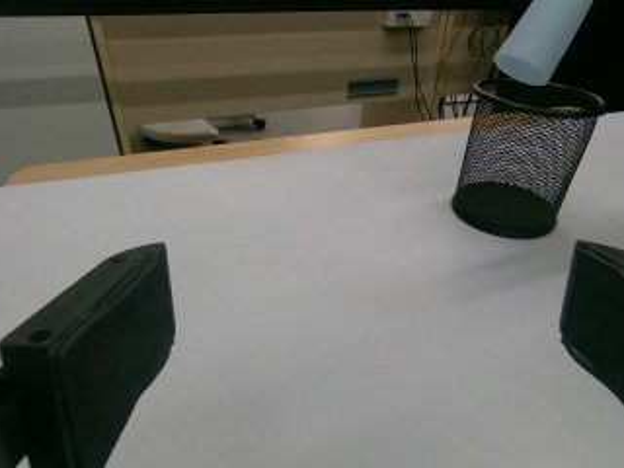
Quick one: depth of pixel [367, 197]? Reply in plain English.
Answer:
Seen from the camera, pixel [367, 197] lies at a depth of 0.367 m.
Find the difference in distance from the camera, pixel [511, 242] versus pixel [289, 412]. Reply in plain English.
Answer:
Behind pixel [289, 412], at a greater camera distance, sits pixel [511, 242], by 0.119 m.
So which is further, pixel [203, 55] or pixel [404, 225]? Reply in plain English.
Answer:
Between pixel [404, 225] and pixel [203, 55], the one that lies farther from the camera is pixel [203, 55].
At what distance from the camera does pixel [350, 57] appear? Reply in plain English.
Answer:
The estimated depth of pixel [350, 57] from the camera is 1.487 m.
3 m: is pixel [182, 123] farther than that from the camera?
Answer:
no
Between pixel [367, 197] and pixel [203, 55], what's the distance? Reply in plain English.
Answer:
The segment joining pixel [367, 197] and pixel [203, 55] has a length of 1.158 m.
How much distance lies between pixel [350, 57] and pixel [404, 225], point to point? Reply in plain English.
Answer:
Pixel [350, 57] and pixel [404, 225] are 1.311 m apart.
